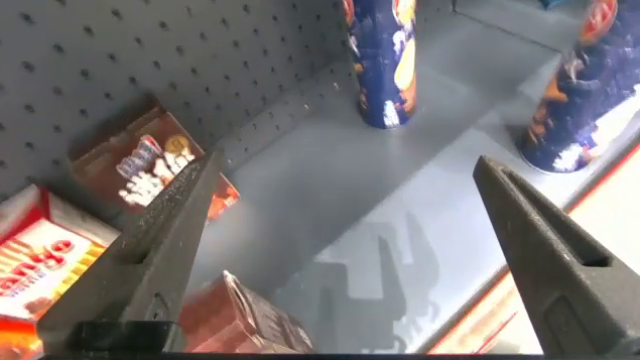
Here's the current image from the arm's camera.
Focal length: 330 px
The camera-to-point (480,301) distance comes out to 11.3 inches.
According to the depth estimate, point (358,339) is 11.2 inches from the camera.
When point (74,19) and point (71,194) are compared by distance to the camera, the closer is point (74,19).
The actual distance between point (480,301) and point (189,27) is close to 13.8 inches.
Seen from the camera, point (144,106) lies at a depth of 11.6 inches.
